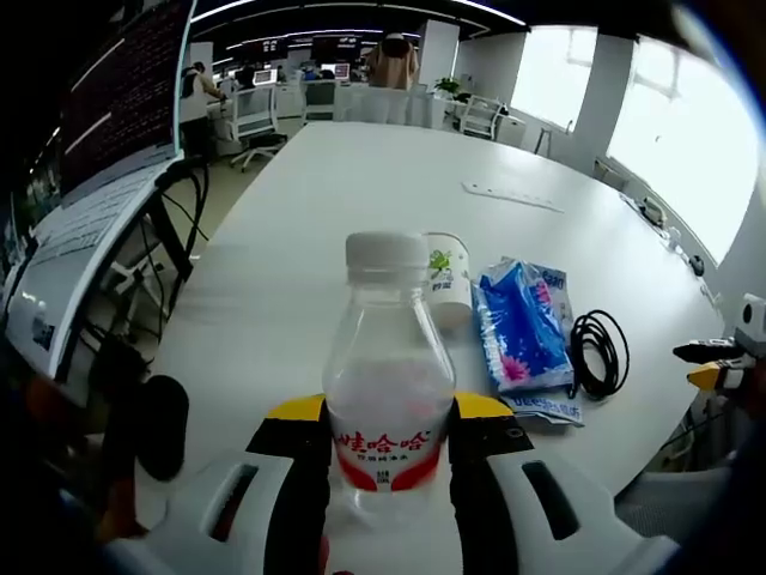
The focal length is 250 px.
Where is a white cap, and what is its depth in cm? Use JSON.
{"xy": [378, 256], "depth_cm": 8.5}
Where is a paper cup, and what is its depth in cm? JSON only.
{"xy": [448, 296], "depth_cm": 21.3}
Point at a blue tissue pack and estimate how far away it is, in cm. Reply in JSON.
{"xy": [520, 326], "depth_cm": 22.3}
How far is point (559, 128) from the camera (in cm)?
231.0
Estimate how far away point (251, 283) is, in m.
0.262
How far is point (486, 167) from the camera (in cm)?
63.1
